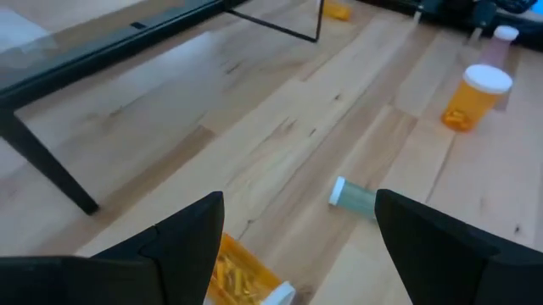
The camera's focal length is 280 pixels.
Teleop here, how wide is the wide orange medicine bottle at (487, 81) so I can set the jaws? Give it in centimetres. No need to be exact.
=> Best guess: 4 centimetres.
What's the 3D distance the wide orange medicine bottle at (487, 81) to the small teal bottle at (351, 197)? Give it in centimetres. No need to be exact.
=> About 20 centimetres apart.
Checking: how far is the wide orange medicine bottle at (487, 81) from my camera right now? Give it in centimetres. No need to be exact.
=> 29 centimetres, roughly.
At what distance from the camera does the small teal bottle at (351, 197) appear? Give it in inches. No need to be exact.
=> It's roughly 10 inches from the lens.
